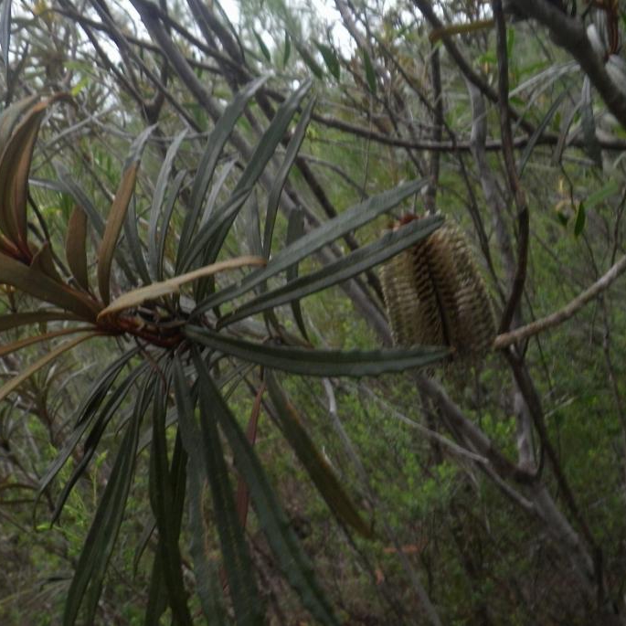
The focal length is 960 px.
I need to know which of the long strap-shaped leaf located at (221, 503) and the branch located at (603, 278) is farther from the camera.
the branch
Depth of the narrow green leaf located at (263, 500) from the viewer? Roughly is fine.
0.59 m
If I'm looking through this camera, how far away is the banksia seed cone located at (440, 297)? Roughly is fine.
0.65 m
